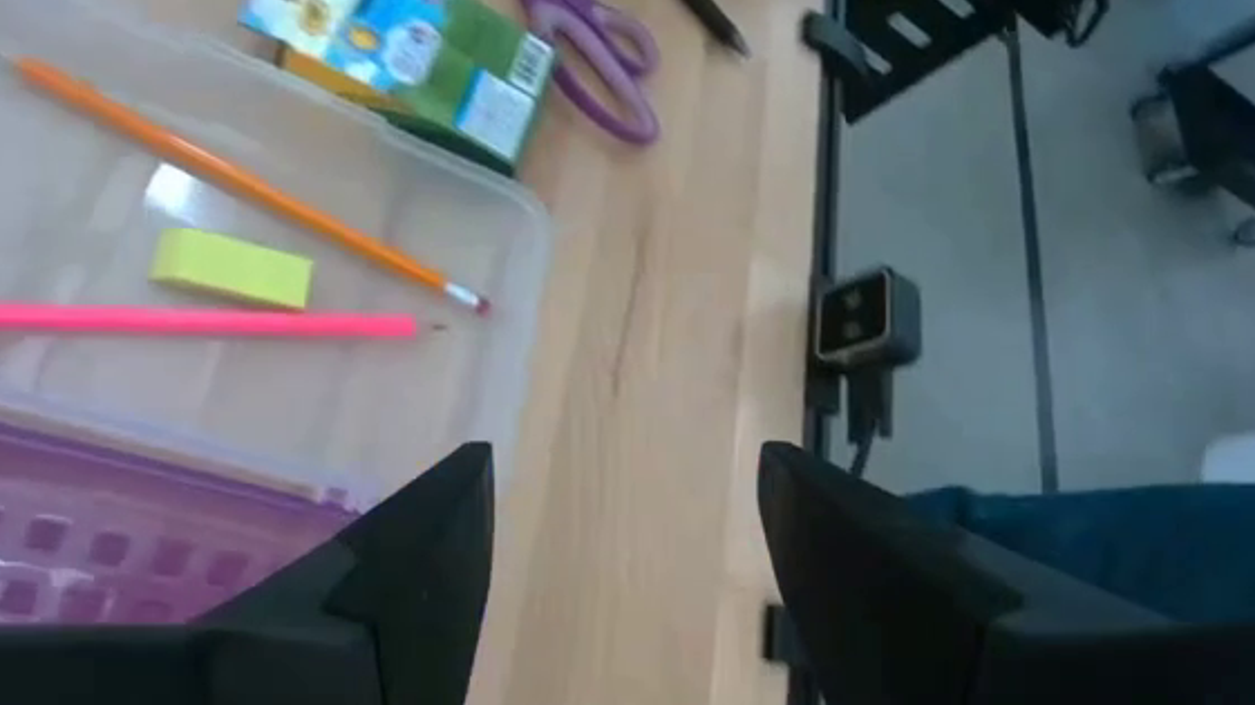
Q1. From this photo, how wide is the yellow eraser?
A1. 2.1 centimeters

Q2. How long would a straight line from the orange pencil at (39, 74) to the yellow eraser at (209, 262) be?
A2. 8.3 centimeters

